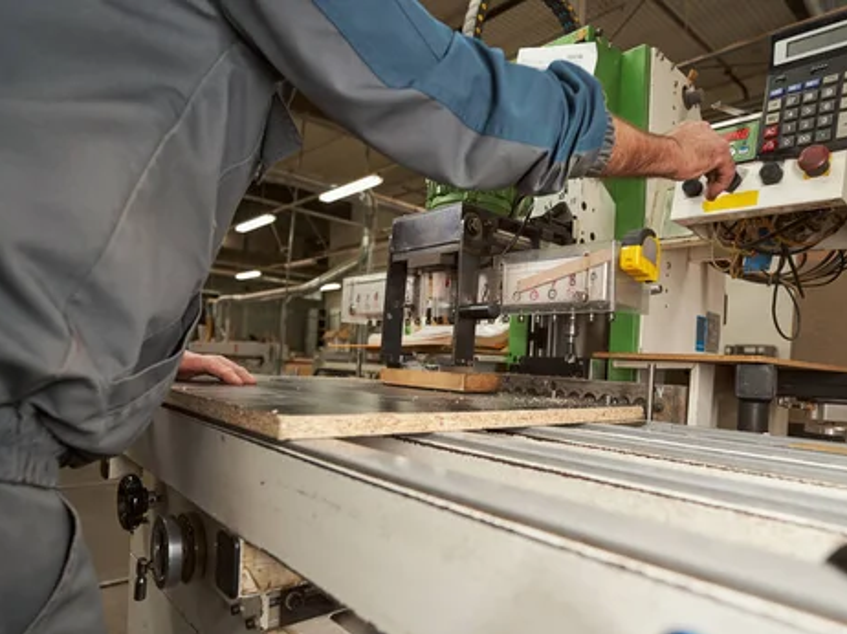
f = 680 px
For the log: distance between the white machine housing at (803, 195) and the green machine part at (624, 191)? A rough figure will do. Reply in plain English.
The Euclidean distance from the white machine housing at (803, 195) to the green machine part at (624, 191) measures 42 centimetres.

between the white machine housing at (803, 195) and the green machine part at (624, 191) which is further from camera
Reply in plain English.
For the white machine housing at (803, 195) versus the green machine part at (624, 191), the deeper object is the green machine part.

